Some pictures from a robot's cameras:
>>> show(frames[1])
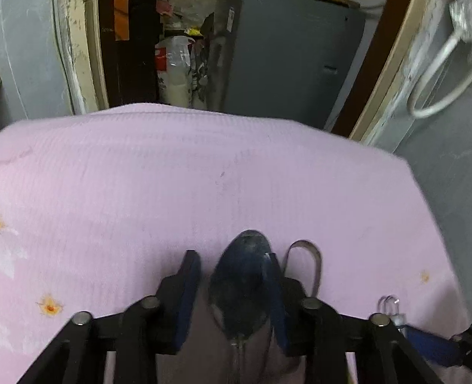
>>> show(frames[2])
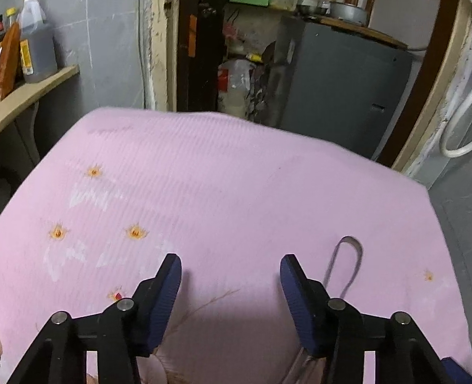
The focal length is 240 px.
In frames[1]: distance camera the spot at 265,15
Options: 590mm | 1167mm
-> 590mm
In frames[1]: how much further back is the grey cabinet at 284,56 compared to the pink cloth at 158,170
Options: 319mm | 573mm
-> 573mm
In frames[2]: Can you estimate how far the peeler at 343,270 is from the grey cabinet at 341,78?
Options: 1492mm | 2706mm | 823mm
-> 823mm
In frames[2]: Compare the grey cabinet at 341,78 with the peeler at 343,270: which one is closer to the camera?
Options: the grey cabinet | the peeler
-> the peeler
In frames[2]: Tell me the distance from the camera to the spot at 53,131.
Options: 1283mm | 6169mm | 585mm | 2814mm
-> 585mm
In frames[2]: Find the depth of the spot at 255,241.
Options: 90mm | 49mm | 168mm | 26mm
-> 168mm
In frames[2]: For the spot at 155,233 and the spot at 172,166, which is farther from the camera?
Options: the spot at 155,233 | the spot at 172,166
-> the spot at 172,166
